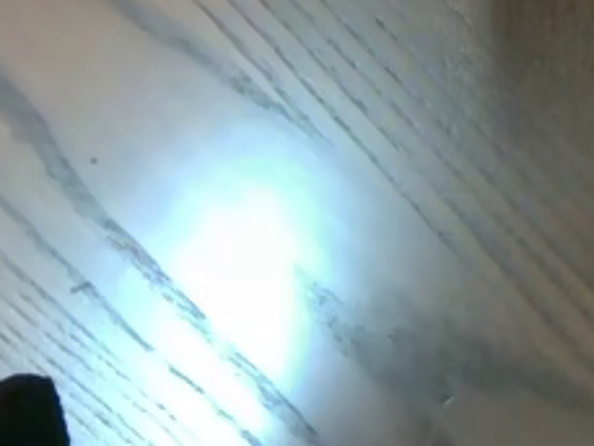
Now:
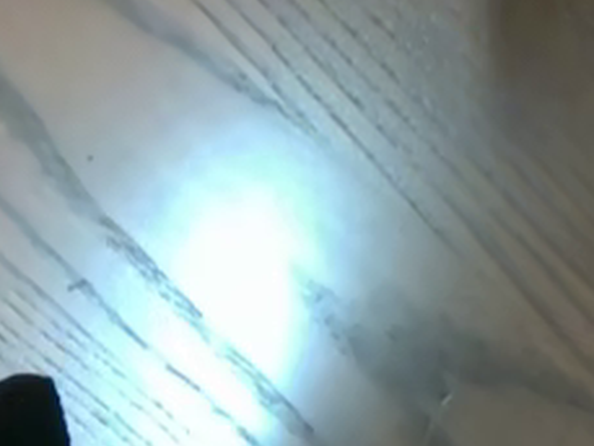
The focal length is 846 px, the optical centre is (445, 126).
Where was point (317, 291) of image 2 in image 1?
[321, 294]
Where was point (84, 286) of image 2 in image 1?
[87, 288]
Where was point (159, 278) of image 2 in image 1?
[163, 280]
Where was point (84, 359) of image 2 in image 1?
[87, 360]
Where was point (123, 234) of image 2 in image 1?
[127, 236]
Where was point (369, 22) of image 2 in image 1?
[373, 25]
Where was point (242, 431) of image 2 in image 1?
[245, 433]
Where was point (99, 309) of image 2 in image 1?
[103, 311]
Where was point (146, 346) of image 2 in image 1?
[149, 348]
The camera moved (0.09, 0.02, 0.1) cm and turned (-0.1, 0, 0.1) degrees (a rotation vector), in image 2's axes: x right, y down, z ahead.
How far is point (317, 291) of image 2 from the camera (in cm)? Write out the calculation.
In image 1: (321, 294)
Lens distortion: small
With the camera's turn undone = (321, 294) rotated by (0.1, 0, -0.1) degrees = (321, 293)
Shift in x = 321 - 317 = 4 px, too small to triangulate
Depth by eye ≈ 25.5 cm
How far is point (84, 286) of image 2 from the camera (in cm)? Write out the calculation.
In image 1: (87, 288)
Lens distortion: small
With the camera's turn undone = (87, 288) rotated by (0.1, 0, -0.1) degrees = (87, 287)
Shift in x = 87 - 84 = 3 px, too small to triangulate
Depth by eye ≈ 25.6 cm
